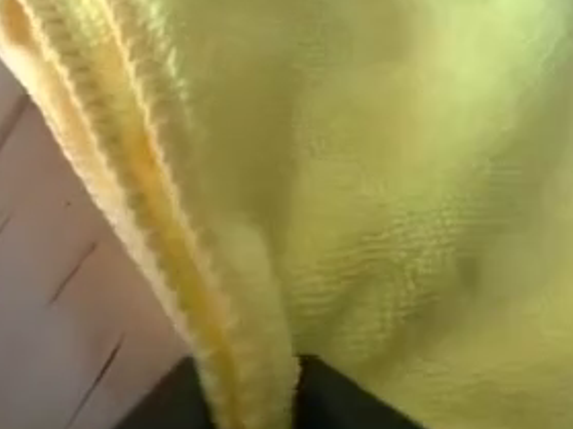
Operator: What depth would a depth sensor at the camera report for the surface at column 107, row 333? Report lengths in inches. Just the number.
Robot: 3.7
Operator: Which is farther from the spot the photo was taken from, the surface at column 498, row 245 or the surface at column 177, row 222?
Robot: surface at column 498, row 245
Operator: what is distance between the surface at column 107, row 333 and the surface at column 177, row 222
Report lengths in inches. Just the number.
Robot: 0.8
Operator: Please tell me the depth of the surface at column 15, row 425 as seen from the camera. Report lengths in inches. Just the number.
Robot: 3.3
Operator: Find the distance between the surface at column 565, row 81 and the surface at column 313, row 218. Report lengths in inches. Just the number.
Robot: 2.4
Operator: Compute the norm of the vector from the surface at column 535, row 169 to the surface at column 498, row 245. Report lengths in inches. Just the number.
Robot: 0.7
